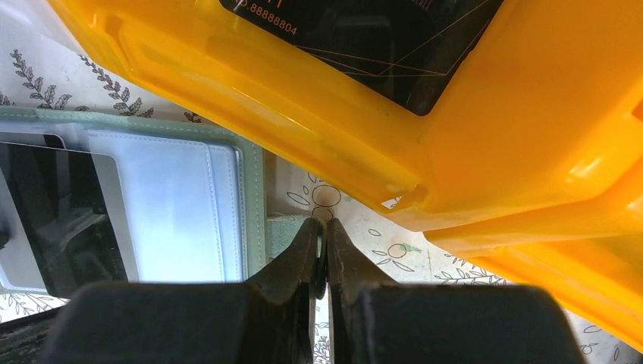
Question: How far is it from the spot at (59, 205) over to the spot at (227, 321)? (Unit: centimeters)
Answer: 15.9 centimeters

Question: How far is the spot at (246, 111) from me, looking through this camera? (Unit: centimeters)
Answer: 9.5 centimeters

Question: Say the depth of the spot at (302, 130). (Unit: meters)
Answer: 0.091 meters

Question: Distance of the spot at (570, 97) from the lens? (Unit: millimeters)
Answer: 62 millimeters

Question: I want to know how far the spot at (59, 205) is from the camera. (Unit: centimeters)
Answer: 14.6 centimeters

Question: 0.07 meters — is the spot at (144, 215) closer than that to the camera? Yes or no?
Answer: No

